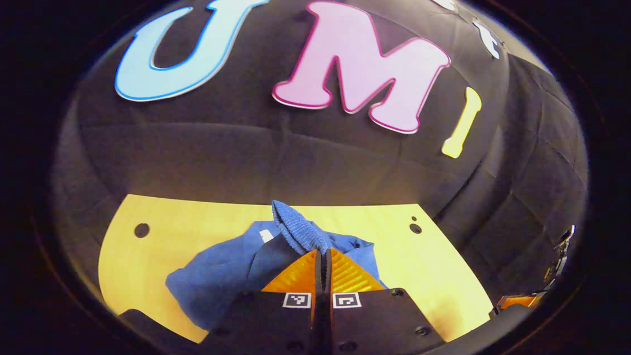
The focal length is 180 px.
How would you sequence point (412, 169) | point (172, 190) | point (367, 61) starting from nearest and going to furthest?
1. point (367, 61)
2. point (172, 190)
3. point (412, 169)

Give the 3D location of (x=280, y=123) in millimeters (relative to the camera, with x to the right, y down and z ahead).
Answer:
(-72, -125, 347)

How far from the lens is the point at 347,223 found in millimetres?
479

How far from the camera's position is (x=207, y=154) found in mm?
346

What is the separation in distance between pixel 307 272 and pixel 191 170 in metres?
0.401

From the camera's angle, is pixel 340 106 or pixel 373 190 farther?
pixel 373 190

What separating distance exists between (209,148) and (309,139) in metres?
0.223

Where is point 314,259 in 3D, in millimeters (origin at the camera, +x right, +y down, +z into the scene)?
(-1, 67, 117)

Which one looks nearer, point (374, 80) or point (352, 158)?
point (374, 80)

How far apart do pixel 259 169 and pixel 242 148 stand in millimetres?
76

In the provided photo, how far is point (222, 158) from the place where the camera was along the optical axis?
36.3cm

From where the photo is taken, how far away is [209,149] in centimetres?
34.0

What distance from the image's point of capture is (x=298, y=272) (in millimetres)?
98

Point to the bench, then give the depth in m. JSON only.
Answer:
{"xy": [187, 221], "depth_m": 0.359}

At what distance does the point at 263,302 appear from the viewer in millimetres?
59

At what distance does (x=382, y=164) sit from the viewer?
0.486m

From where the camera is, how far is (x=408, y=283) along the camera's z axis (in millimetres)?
306

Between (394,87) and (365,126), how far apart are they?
128 mm

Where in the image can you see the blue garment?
(226, 277)
